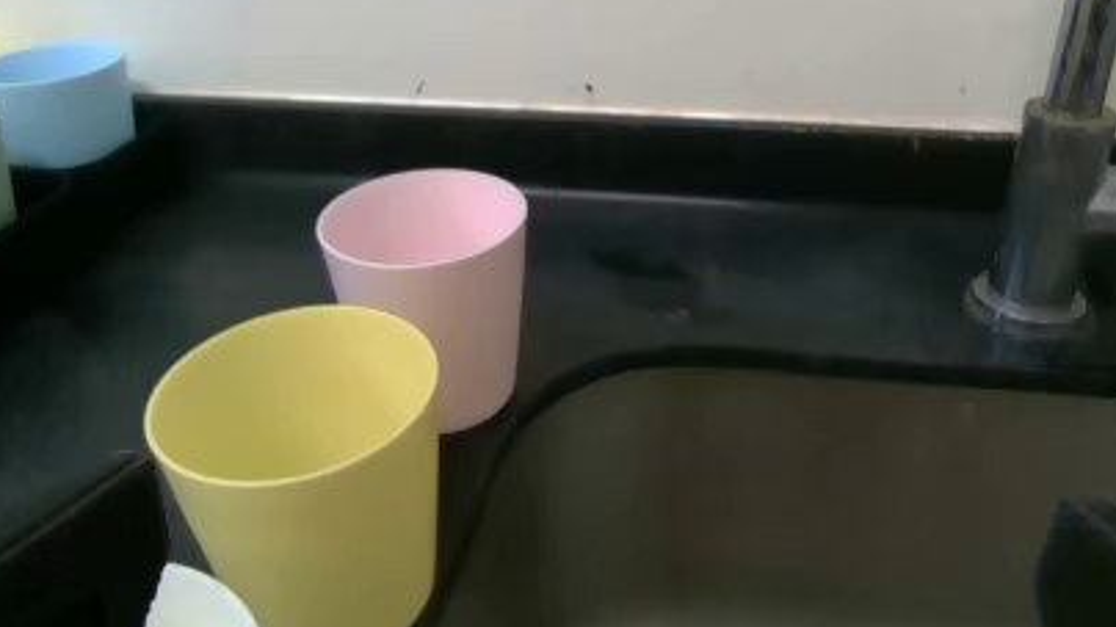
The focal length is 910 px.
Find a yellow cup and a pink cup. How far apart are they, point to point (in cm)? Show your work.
Yellow cup: pixel (288, 412), depth ≈ 27.9 cm
Pink cup: pixel (424, 227), depth ≈ 36.5 cm
Offset in the image plane ≈ 6.1 cm
Depth offset = 36.5 - 27.9 = 8.6 cm
Total distance = √(offset in the image plane² + depth offset²) = √(6.1² + 8.6²) = 10.5 cm
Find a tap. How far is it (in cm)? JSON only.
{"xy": [1075, 197], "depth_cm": 38.5}
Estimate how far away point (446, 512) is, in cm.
31.4
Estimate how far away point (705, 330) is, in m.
0.413
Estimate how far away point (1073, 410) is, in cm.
36.5
